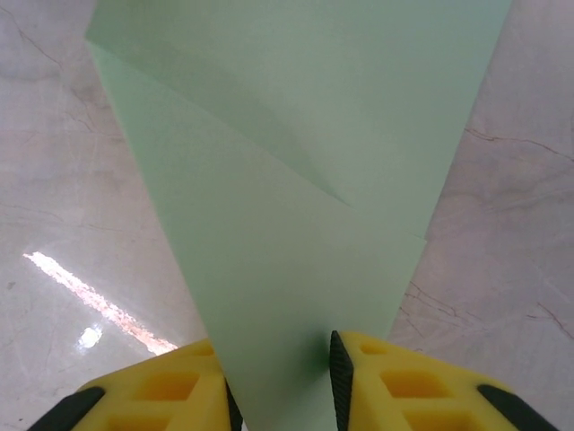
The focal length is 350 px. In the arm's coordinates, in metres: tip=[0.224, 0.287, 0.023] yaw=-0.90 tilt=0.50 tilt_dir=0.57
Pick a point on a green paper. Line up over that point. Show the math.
Green paper: pixel (283, 265)
Going straight down, the gripper lands at: (288, 349)
Gap right in the picture ≈ -0.001 m
Gap up in the picture ≈ 0.021 m
Picture right, in the arm's axes = (cos(yaw), sin(yaw)) = (cos(-0.90), sin(-0.90)) = (0.622, -0.783)
Picture up, in the arm's axes = (-sin(yaw), cos(yaw)) = (0.783, 0.622)
Move = gap right × picture right + gap up × picture up = -0.001 × (0.622, -0.783) + 0.021 × (0.783, 0.622) = (0.016, 0.014) m
New position = tip + move = (0.224, 0.287) + (0.016, 0.014) = (0.240, 0.301) m
Length of the move = √(0.016² + 0.014²) = 0.021 m
Lined up before moving (within 0.02 m)? 0.021 ≥ 0.02, so no
